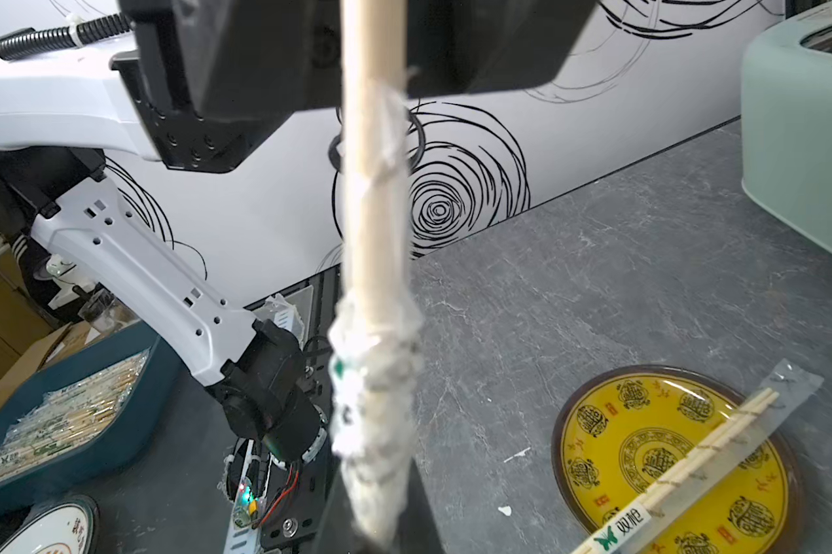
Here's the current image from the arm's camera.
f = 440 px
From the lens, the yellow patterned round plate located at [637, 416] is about 358 millimetres away.
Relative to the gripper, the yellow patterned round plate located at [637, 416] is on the right.
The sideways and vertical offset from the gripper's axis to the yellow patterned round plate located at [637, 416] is 213 millimetres to the right and 200 millimetres down.
